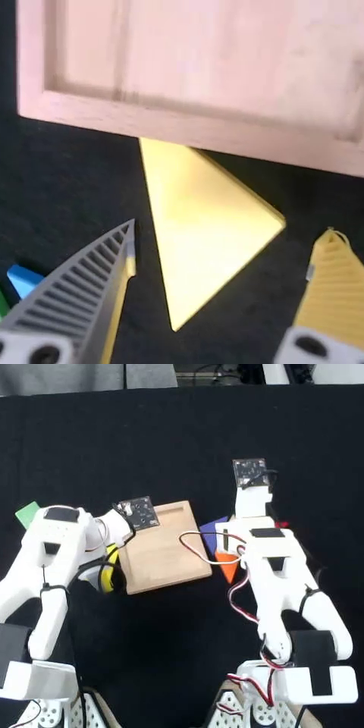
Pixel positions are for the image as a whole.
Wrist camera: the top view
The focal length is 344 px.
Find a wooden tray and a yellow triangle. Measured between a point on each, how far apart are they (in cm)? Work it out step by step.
Wooden tray: pixel (186, 126), depth ≈ 12.4 cm
Yellow triangle: pixel (202, 219), depth ≈ 13.3 cm
Offset across the image ≈ 3.5 cm
Depth offset = 13.3 − 12.4 = 0.9 cm
Total distance = √(offset across the image² + depth offset²) = √(3.5² + 0.9²) = 3.6 cm
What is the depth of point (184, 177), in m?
0.130
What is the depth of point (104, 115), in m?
0.128
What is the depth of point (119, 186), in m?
0.144
